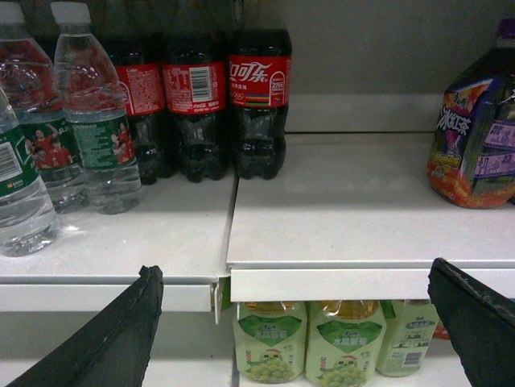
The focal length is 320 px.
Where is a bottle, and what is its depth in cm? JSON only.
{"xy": [93, 106], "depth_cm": 32.7}
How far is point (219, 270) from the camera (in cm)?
30.9
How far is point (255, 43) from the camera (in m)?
0.367
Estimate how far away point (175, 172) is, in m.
0.484
